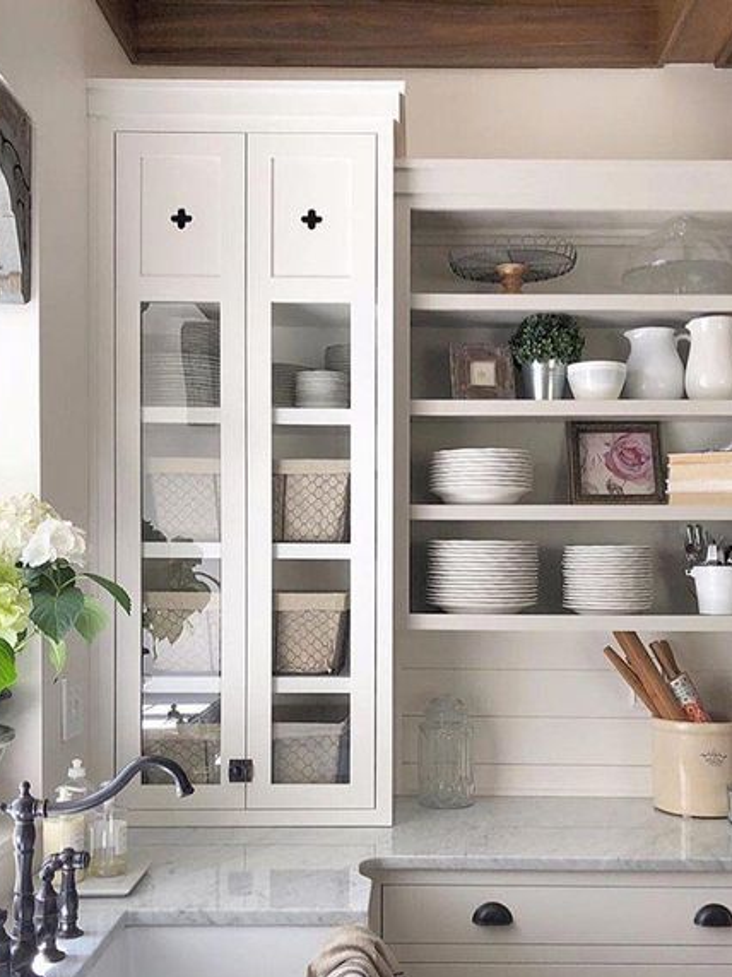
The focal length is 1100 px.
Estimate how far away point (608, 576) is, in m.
2.48
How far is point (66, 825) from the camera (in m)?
1.93
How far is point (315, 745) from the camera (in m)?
2.40
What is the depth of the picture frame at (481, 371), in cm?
254.1
